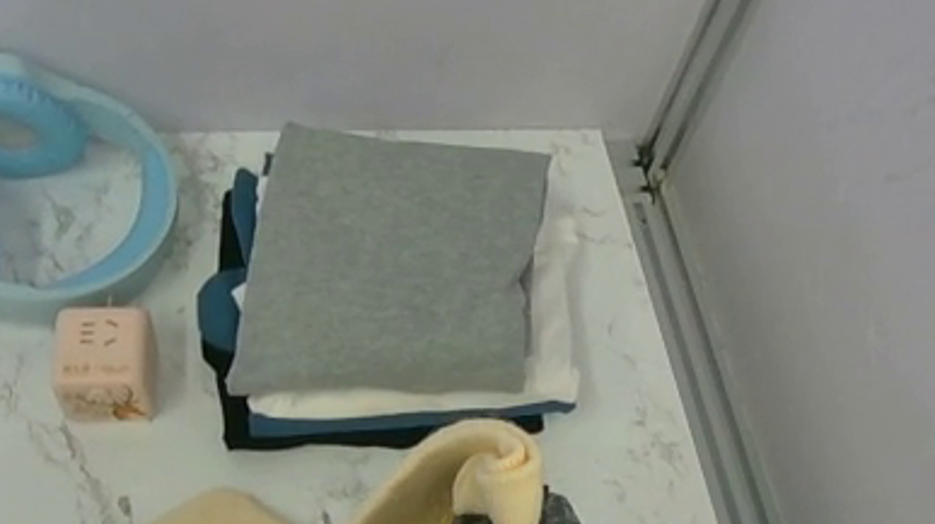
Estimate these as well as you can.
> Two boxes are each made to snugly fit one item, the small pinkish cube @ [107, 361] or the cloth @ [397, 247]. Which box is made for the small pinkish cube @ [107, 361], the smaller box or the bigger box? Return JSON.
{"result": "the smaller box"}
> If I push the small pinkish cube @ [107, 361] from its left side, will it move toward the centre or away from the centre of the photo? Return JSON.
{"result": "toward the centre"}
